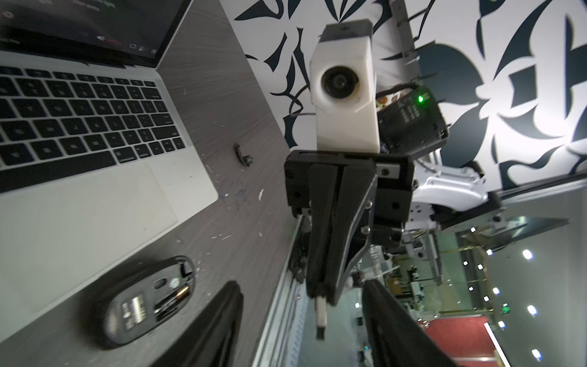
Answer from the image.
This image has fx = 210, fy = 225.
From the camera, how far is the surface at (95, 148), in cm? 22 centimetres.
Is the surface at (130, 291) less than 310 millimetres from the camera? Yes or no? Yes.
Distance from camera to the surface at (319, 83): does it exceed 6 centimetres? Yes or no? Yes.
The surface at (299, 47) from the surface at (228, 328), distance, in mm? 737 millimetres.
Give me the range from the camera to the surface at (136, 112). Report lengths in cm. 27 centimetres.
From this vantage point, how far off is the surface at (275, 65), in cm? 70 centimetres.
